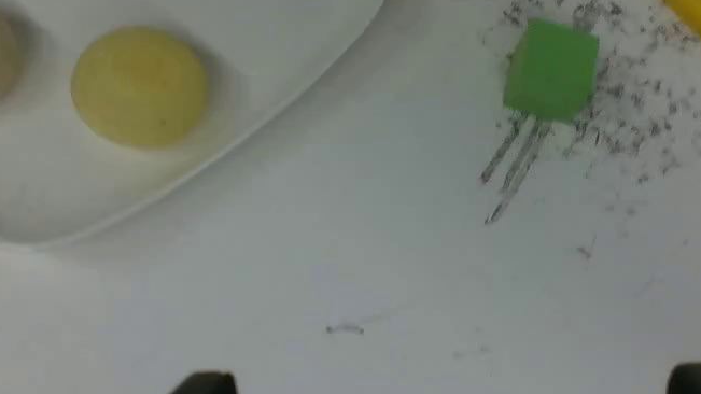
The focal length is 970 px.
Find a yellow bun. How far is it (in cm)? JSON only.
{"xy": [138, 87], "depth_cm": 39.0}
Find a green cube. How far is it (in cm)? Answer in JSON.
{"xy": [549, 82], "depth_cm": 42.5}
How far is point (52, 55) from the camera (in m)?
0.43
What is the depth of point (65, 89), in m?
0.42
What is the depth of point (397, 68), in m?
0.45
